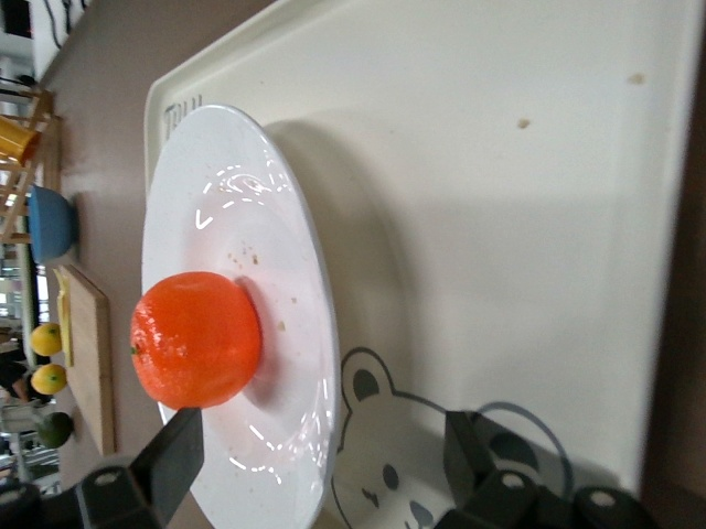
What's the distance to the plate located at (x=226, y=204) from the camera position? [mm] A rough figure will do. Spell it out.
Two hundred thirty-four millimetres
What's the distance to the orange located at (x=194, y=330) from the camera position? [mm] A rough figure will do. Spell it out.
Two hundred nine millimetres
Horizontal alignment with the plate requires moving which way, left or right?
Left
